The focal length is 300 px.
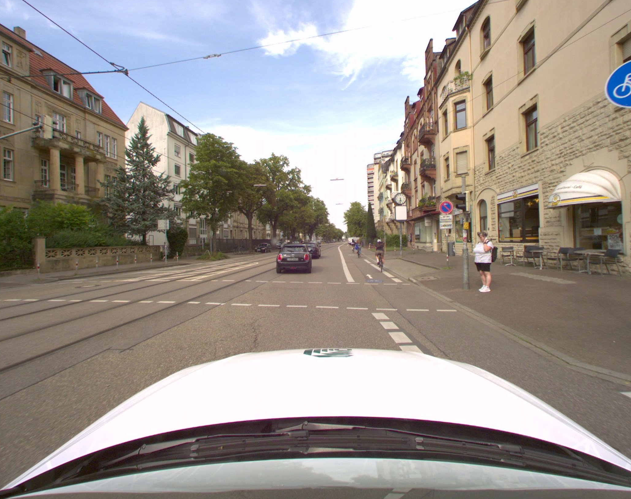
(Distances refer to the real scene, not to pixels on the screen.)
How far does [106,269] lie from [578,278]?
24.1 meters

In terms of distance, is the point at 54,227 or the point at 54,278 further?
the point at 54,227

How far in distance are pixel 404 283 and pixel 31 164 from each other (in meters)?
28.3

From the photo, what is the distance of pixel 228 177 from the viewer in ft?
98.2

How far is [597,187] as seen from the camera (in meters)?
8.85

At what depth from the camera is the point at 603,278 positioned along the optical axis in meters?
8.45

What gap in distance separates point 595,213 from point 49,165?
38.0 m

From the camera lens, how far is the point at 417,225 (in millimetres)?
37357

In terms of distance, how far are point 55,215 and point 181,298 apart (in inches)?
732

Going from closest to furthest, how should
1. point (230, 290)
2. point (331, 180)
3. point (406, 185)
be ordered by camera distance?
point (230, 290) < point (331, 180) < point (406, 185)

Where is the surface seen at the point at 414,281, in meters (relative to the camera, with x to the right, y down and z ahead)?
(3.69, 1.18, 10.94)

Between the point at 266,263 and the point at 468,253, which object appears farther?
the point at 266,263

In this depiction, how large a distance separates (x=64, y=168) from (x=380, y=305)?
99.4 feet

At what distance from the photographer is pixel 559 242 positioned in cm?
1141

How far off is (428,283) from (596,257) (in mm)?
5561

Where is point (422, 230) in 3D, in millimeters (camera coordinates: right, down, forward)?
(12462, -2153, 34054)

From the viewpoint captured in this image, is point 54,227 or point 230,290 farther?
point 54,227

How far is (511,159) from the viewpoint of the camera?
14591mm

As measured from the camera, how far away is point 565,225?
11.1 meters

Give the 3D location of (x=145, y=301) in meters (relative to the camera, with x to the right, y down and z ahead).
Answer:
(-4.48, 1.34, 8.02)

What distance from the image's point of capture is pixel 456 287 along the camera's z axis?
9.08m

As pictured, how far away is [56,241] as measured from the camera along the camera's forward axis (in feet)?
61.2

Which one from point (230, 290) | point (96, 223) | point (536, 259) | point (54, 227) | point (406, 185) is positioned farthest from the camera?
point (406, 185)
